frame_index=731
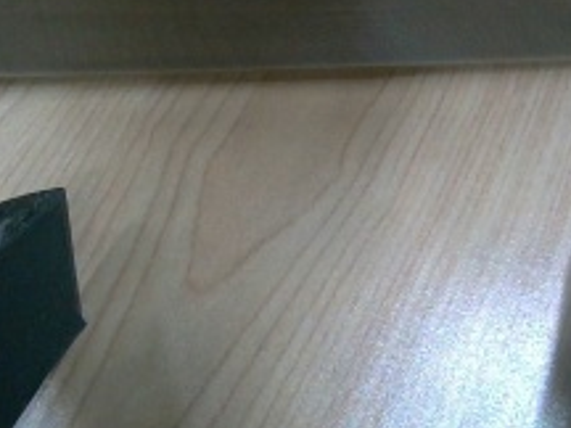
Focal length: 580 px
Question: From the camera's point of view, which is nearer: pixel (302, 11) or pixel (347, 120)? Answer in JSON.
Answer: {"result": "pixel (302, 11)"}

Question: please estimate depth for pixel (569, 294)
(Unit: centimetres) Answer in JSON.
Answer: {"result_cm": 9.9}

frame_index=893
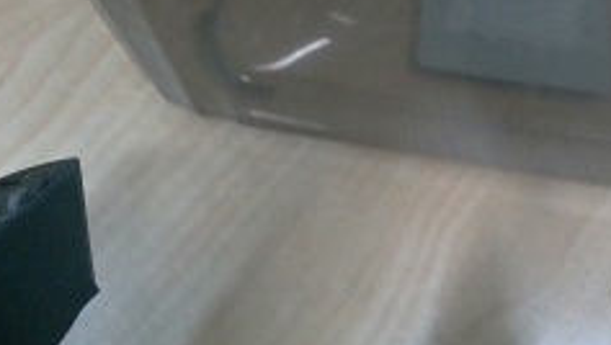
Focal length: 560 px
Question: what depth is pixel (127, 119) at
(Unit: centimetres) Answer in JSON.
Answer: {"result_cm": 14.5}

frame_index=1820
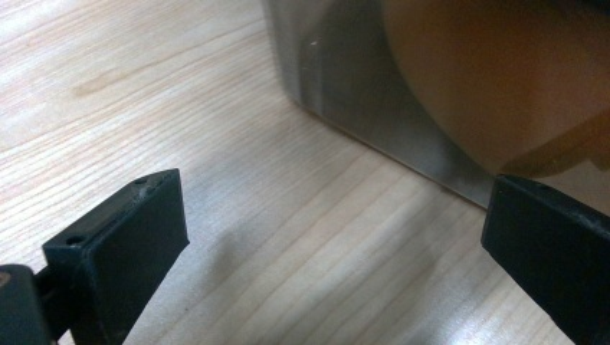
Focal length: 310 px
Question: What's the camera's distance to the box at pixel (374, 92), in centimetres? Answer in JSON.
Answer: {"result_cm": 9.3}

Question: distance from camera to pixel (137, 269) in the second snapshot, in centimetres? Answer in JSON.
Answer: {"result_cm": 13.0}

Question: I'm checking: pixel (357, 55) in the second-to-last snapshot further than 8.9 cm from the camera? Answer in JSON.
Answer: {"result": true}

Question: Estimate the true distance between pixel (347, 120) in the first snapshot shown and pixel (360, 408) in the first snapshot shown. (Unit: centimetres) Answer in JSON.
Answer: {"result_cm": 5.4}

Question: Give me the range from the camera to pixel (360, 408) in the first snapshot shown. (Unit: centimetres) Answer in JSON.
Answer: {"result_cm": 9.2}

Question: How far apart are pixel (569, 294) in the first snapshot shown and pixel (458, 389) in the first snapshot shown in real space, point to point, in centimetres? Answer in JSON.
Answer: {"result_cm": 2.7}

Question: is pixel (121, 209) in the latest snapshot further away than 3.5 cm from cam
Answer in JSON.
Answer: {"result": true}

